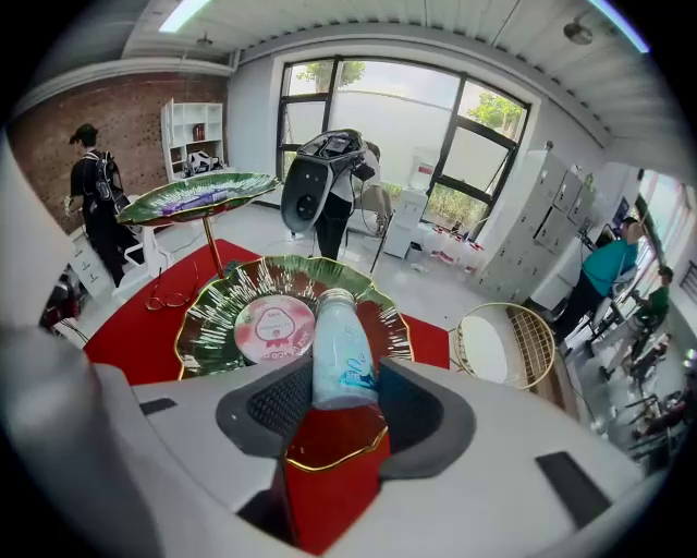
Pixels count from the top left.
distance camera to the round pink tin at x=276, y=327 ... 126 millimeters.
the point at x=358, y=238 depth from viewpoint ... 2362 millimeters.
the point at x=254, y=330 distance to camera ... 119 millimeters.
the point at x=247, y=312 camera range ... 129 millimeters.
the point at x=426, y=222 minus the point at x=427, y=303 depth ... 651 millimeters.
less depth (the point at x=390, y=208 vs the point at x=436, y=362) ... The point at x=436, y=362.
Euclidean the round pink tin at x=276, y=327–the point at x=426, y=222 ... 2604 millimeters.
